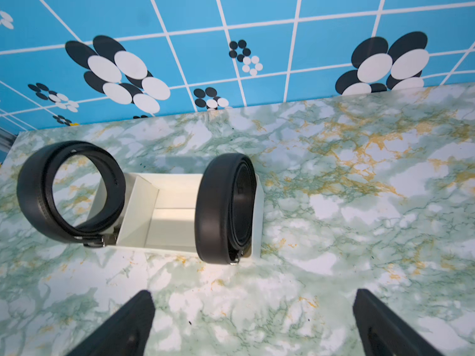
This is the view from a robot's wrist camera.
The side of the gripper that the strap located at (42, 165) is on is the left.
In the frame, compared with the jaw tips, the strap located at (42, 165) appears higher.
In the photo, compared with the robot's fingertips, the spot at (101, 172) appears higher.
